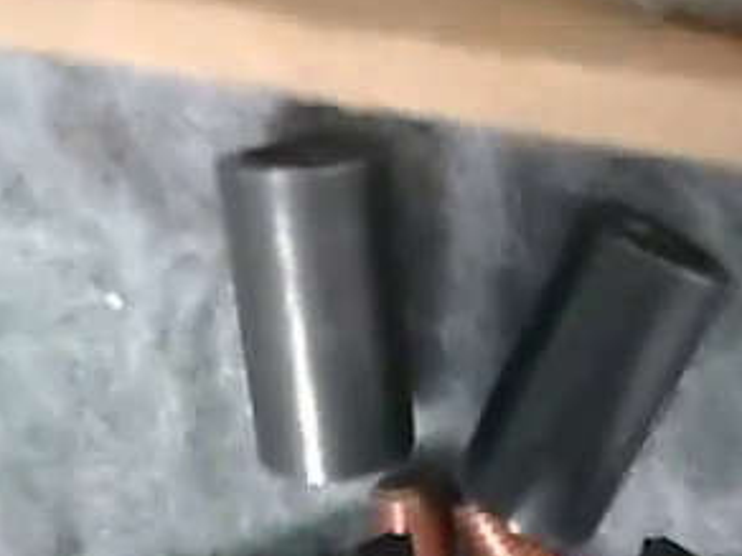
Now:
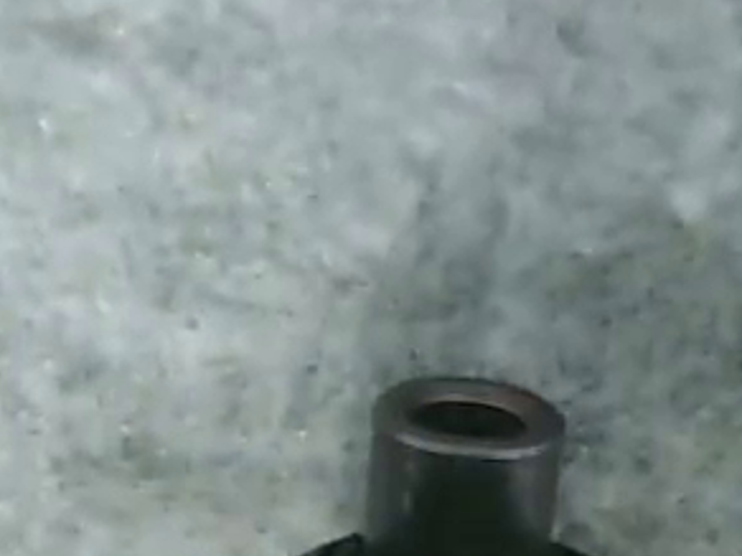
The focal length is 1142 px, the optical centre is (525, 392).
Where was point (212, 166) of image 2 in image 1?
out of view
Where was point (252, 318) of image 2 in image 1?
out of view
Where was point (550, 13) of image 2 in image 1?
out of view
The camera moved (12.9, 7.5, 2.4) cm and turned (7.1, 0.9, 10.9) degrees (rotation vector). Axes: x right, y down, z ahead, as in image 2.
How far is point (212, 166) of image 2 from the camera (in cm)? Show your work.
Same point in image 1: out of view, so can't triangulate
Estimated depth ≈ 12.2 cm
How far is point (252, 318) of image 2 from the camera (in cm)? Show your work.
Same point in image 1: out of view, so can't triangulate
Estimated depth ≈ 12.5 cm
